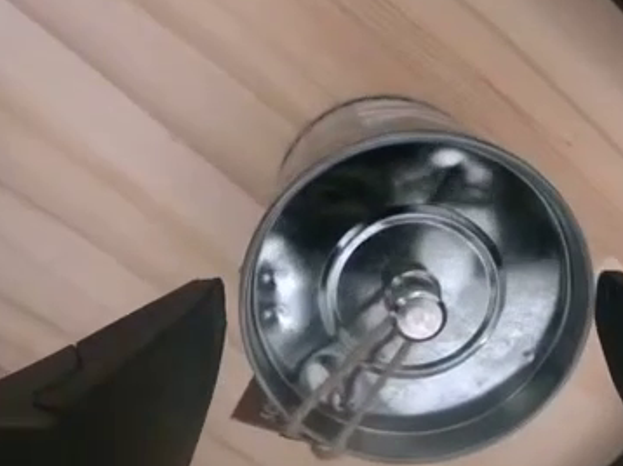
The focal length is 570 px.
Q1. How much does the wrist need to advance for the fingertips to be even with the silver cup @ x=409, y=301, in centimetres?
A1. 0.7 cm.

